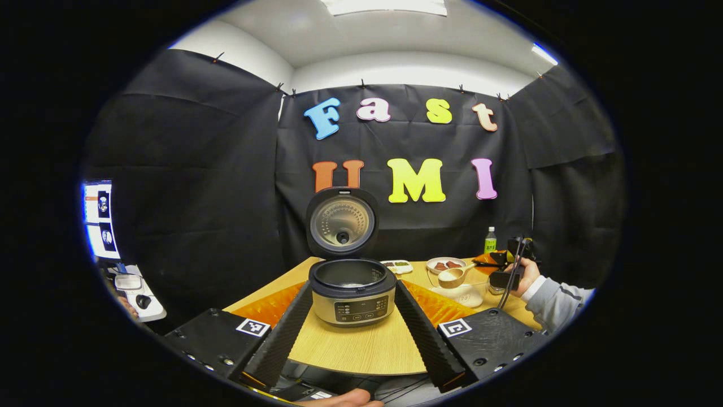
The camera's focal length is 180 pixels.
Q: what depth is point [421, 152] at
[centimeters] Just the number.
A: 98.3
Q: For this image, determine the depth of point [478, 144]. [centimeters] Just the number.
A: 91.4
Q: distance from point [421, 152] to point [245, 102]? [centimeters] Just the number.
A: 115.0
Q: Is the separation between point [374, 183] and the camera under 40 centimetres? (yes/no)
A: No
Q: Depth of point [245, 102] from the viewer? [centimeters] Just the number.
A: 76.1
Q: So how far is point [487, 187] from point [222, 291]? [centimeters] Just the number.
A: 162.7
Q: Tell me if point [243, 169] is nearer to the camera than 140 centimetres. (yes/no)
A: Yes
